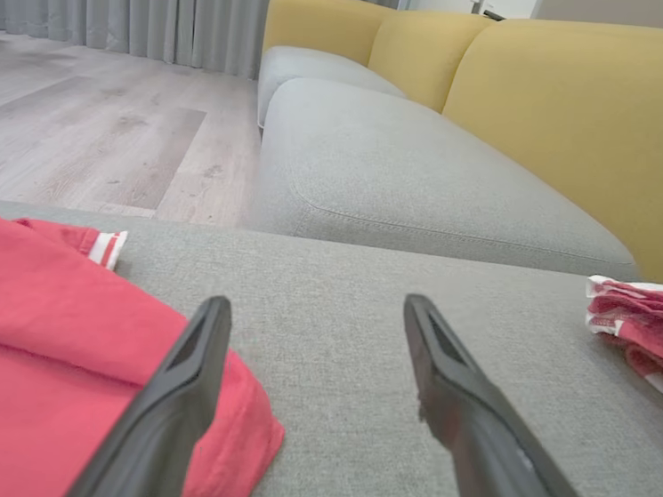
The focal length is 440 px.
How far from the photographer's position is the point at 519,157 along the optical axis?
43.27 inches

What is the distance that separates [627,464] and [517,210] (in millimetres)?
484

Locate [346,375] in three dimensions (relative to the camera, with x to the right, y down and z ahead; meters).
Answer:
(0.008, 0.063, 0.214)

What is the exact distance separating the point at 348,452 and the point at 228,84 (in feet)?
10.118

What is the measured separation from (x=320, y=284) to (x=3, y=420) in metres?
0.192

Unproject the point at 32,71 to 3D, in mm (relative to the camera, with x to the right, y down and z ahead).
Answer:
(-1474, -877, 2105)

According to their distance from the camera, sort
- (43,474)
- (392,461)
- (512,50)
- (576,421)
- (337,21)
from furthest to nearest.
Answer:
(337,21) → (512,50) → (576,421) → (392,461) → (43,474)

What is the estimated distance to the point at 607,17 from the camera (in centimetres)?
133.8

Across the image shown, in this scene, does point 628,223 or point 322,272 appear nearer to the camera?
point 322,272

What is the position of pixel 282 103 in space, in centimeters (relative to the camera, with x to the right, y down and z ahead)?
(-12.5, -37.0, 113.1)

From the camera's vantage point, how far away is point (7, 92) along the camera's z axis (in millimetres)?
1738

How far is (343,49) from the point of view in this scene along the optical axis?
2.579 m

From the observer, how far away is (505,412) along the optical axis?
71 millimetres

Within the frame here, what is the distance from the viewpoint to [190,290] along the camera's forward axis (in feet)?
0.822

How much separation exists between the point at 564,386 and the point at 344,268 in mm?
158

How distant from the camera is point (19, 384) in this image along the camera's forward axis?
0.144 meters

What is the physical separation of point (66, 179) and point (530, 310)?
1253mm

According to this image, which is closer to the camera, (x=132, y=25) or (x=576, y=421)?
(x=576, y=421)

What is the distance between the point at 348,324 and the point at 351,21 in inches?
103.37

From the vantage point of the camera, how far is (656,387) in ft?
0.866

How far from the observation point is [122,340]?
16.9cm

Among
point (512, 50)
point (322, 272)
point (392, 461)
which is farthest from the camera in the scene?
point (512, 50)

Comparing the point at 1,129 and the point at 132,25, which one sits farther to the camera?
the point at 132,25
